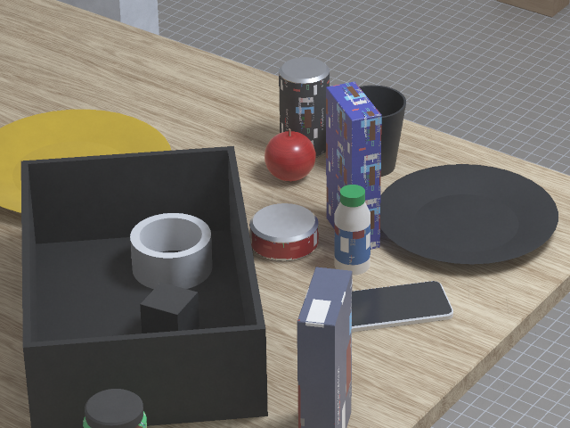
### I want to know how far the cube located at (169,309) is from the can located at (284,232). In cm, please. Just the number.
23

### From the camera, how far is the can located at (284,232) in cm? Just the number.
255

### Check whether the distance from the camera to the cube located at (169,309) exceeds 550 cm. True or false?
False.

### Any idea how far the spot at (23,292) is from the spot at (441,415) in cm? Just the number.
49

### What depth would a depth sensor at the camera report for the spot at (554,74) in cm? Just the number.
436

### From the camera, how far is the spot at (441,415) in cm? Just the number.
235

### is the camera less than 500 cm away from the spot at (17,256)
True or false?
True.

